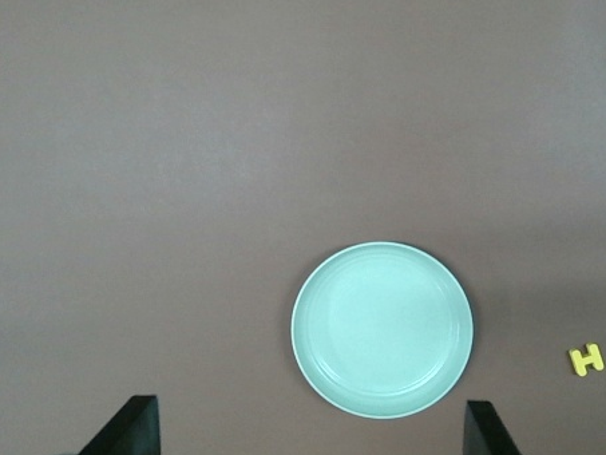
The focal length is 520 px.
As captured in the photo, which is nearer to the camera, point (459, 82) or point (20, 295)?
point (459, 82)

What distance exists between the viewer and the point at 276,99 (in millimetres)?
581

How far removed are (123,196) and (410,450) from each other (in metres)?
0.444

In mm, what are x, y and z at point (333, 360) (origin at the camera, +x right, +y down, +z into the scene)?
(36, 153, 593)

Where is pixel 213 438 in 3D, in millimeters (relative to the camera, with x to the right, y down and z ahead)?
(-106, 251, 625)

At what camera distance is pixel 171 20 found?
58.6 centimetres

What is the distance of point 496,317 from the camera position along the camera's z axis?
1.879 ft

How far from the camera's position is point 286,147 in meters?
0.584

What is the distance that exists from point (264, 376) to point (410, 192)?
273mm

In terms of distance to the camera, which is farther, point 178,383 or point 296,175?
point 178,383

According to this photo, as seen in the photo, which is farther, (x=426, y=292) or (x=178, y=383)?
(x=178, y=383)

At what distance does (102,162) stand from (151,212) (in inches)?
3.12

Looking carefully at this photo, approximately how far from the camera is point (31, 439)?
650 millimetres

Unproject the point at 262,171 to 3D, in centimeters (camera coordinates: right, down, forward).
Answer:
(-4.4, -6.2, 59.0)

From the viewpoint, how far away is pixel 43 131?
61.4 cm

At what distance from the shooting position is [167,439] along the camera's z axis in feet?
2.071

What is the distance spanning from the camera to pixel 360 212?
58.1 centimetres

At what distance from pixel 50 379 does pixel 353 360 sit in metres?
0.364

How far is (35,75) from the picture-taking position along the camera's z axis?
1.999 ft

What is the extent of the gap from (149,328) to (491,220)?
1.358ft

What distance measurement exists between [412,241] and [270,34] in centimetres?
27.8
